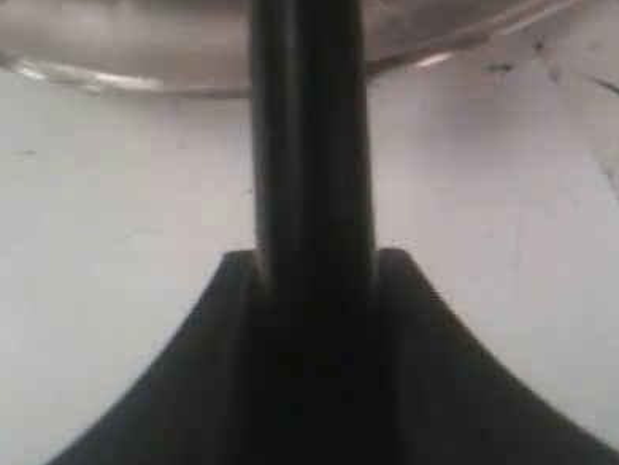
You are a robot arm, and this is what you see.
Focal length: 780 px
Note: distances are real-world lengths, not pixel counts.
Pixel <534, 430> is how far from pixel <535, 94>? 88 millimetres.
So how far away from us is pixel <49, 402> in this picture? 177 millimetres.
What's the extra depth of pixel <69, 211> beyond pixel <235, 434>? 81 millimetres.
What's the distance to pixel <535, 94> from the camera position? 148 millimetres.
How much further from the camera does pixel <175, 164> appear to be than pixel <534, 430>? 85 millimetres.
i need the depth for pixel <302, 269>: 103 millimetres.
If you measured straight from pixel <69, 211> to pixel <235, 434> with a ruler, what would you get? 95 millimetres.
